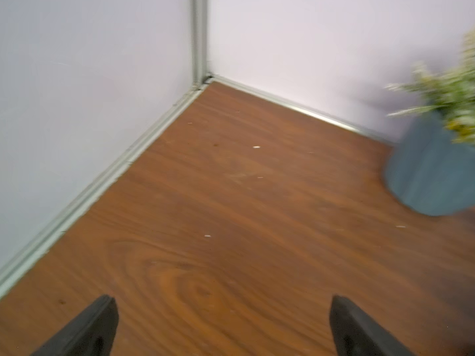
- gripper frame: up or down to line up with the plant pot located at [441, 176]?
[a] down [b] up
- [a] down
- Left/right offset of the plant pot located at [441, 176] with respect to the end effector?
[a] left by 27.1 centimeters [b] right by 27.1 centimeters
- [b] right by 27.1 centimeters
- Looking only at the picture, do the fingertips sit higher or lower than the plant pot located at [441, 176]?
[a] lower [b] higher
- [a] lower
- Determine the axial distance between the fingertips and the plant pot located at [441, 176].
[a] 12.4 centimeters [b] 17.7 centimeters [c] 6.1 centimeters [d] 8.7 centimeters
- [b] 17.7 centimeters
